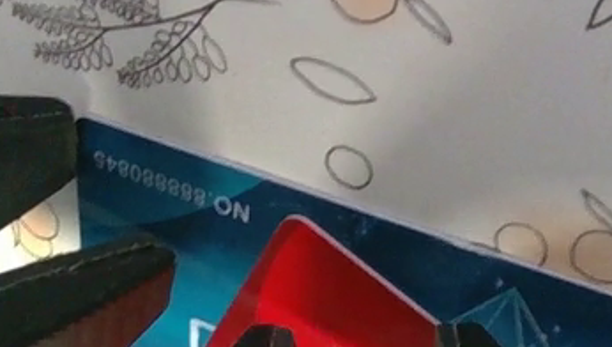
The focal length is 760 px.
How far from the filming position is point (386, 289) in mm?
100

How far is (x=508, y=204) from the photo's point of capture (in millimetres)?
87

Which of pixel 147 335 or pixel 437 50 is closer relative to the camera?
pixel 437 50

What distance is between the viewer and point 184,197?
4.36 inches

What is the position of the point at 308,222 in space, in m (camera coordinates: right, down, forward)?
(0.001, 0.006, 0.101)

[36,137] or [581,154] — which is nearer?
[581,154]

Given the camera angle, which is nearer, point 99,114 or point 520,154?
point 520,154

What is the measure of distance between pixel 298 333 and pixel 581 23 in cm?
5.9

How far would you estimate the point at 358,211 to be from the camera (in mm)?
97

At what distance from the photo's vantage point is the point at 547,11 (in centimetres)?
7.5

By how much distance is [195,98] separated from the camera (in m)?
0.103

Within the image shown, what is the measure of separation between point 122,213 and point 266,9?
4.4cm

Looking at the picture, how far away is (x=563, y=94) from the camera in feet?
0.256

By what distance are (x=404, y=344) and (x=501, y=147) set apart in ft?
0.104

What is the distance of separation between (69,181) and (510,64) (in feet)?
0.237

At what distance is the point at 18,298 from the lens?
0.085 m

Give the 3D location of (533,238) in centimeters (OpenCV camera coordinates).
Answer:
(2.6, 0.7, 8.7)

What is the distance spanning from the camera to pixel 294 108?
0.314 ft

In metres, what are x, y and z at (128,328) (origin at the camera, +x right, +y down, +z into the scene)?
(-0.023, 0.020, 0.102)

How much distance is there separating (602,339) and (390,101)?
37 mm
